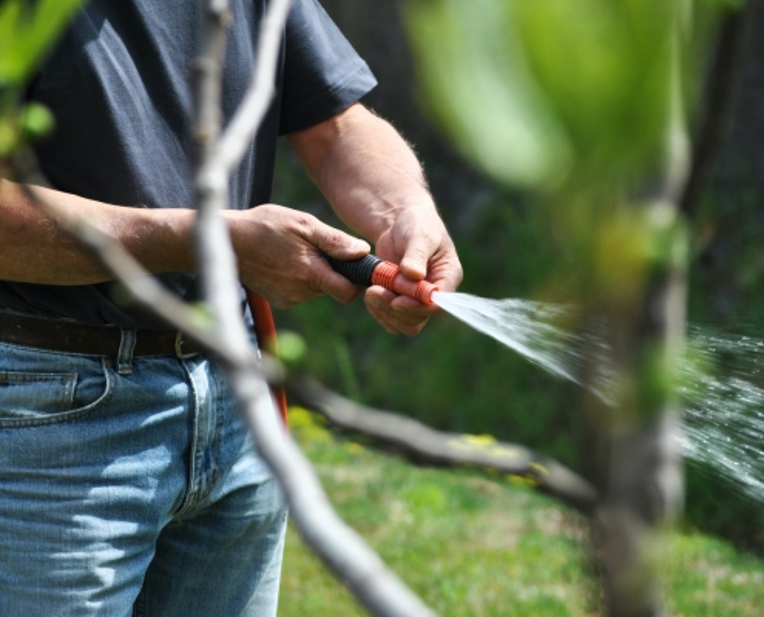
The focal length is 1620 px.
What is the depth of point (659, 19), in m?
0.79
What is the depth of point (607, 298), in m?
0.81
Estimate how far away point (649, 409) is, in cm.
80.7
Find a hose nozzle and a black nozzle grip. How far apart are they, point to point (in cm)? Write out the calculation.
Hose nozzle: at (382, 276), depth: about 164.2 cm
Black nozzle grip: at (355, 269), depth: about 165.0 cm
Offset in the image plane: about 2.8 cm
Depth offset = 165.0 - 164.2 = 0.8 cm
Straight-line distance = sqrt(offset in the image plane^2 + depth offset^2) = sqrt(2.8^2 + 0.8^2) = 2.9 cm
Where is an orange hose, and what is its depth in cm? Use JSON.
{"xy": [267, 341], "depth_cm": 177.0}
